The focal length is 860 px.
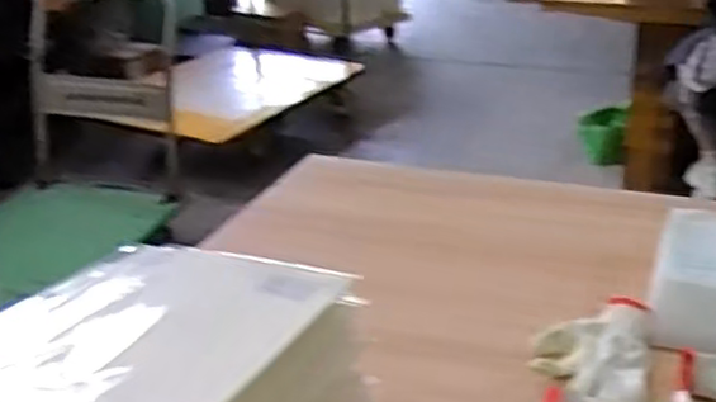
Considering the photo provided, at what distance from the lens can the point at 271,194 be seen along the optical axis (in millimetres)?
1439

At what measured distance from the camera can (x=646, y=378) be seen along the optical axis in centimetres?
91.5

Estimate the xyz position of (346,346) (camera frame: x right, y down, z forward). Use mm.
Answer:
(-8, 140, 834)

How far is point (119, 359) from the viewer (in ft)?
2.660

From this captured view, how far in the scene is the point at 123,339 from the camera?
2.722ft

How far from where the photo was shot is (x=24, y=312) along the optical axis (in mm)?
840

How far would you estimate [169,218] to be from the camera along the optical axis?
9.588ft

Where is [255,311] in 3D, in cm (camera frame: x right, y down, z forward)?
(-9.3, 10.5, 83.8)

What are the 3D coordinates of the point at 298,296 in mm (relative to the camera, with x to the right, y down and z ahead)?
(-54, 93, 851)

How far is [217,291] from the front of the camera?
86.1cm

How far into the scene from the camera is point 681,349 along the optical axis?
0.944 m

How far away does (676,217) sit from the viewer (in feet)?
3.911
